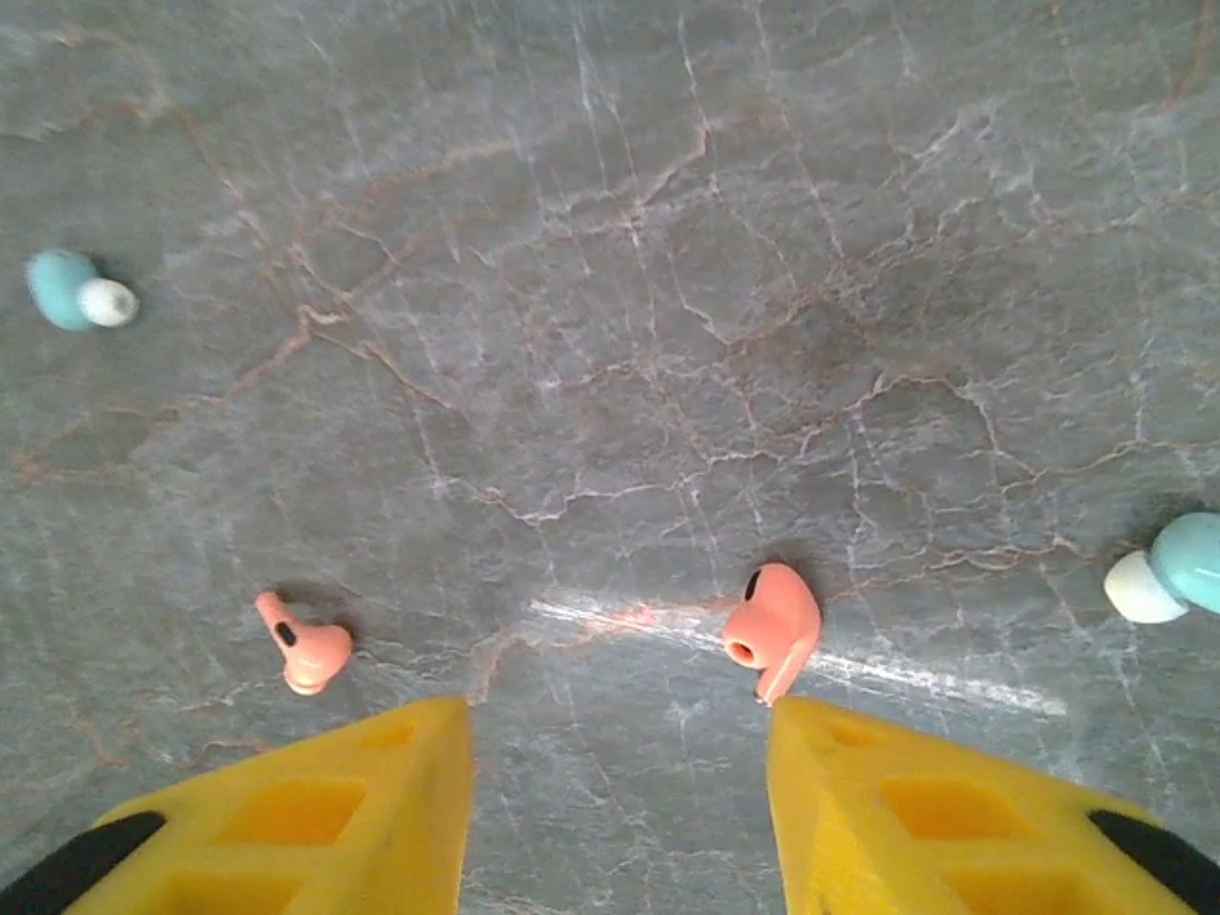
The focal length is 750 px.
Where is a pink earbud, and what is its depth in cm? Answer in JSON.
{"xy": [772, 633], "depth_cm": 14.3}
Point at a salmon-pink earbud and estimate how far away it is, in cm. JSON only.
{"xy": [315, 649], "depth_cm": 19.2}
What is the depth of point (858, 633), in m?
0.155
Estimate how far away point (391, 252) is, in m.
0.172
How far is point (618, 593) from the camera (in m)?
0.171
